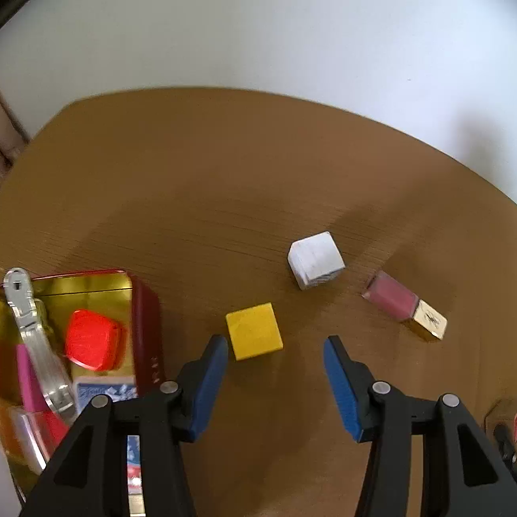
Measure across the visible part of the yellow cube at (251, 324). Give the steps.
Actual size ≈ 3.4 cm
Edge pixels: (247, 308), (260, 355)
Size in pixels = √((260 − 247)² + (355 − 308)²) = 49 px
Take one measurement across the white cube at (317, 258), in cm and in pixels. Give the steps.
Actual size ≈ 4.2 cm
Edge pixels: (291, 269), (338, 250)
Size in pixels = √((338 − 291)² + (269 − 250)²) = 51 px
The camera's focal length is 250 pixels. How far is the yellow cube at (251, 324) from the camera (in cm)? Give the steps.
Distance = focal length × actual size / size in pixels = 250 × 3.4 / 49 = 17.3 cm
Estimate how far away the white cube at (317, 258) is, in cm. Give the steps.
Distance = focal length × actual size / size in pixels = 250 × 4.2 / 51 = 20.6 cm
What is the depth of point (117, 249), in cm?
20.9
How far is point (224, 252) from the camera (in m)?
0.219
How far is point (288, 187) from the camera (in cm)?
25.2
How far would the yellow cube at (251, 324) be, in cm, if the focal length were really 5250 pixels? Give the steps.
Distance = focal length × actual size / size in pixels = 5250 × 3.4 / 49 = 364.3 cm
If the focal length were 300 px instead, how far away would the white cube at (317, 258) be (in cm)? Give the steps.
Distance = focal length × actual size / size in pixels = 300 × 4.2 / 51 = 24.7 cm
